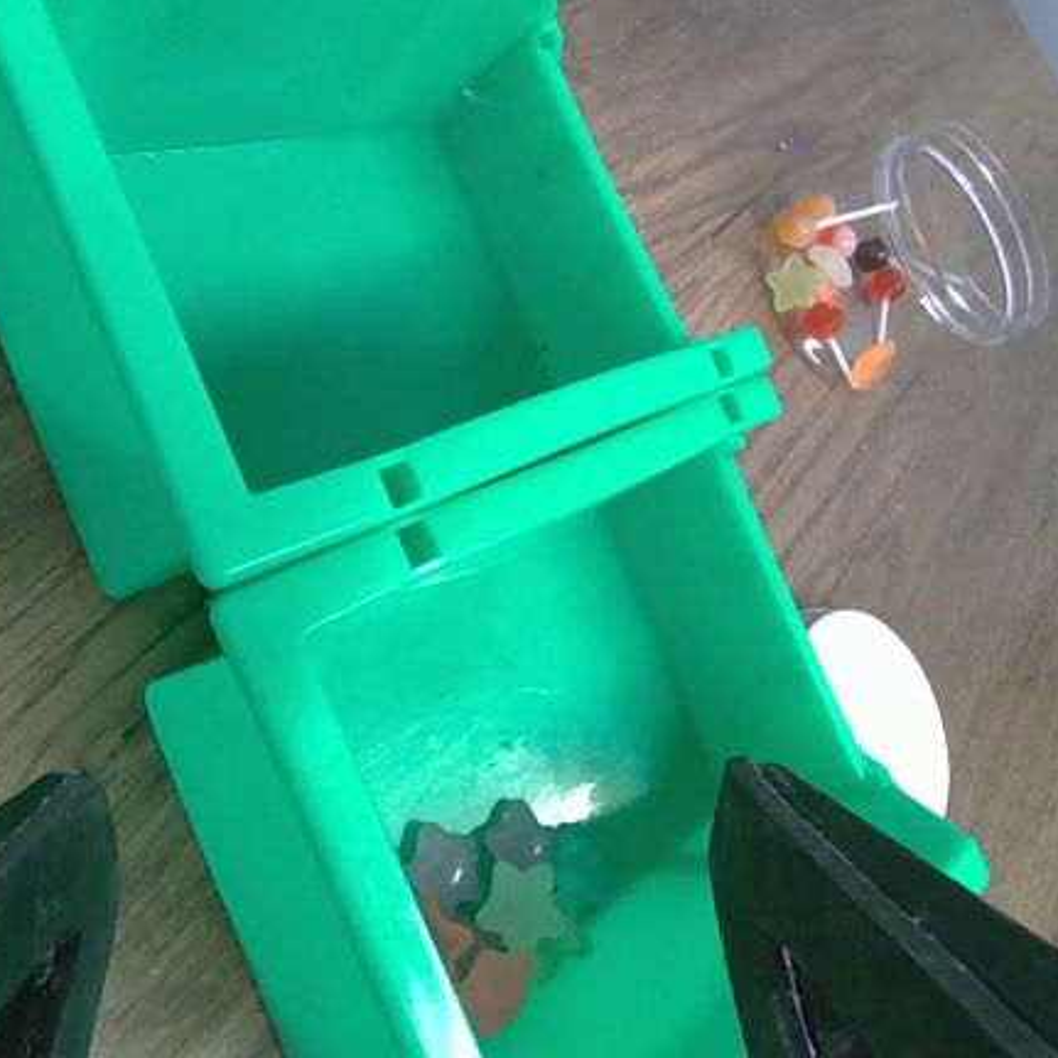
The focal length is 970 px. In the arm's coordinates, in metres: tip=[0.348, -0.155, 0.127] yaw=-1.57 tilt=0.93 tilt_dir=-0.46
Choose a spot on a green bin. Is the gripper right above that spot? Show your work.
Green bin: pixel (310, 258)
Spot straight below the gripper: (109, 836)
Offset right in the image ≈ 0.036 m
Offset up in the image ≈ 0.142 m
Image right, in the arm's axes = (cos(yaw), sin(yaw)) = (cos(-1.57), sin(-1.57)) = (0.001, -1.000)
Image up, in the arm's axes = (-sin(yaw), cos(yaw)) = (1.000, 0.001)
Move = offset right × image right + offset up × image up = 0.036 × (0.001, -1.000) + 0.142 × (1.000, 0.001) = (0.142, -0.036) m
New position = tip + move = (0.348, -0.155) + (0.142, -0.036) = (0.490, -0.191) m
Distance to move = √(0.142² + (-0.036)²) = 0.146 m
Lined up (within 0.02 m)? 0.146 ≥ 0.02, so no
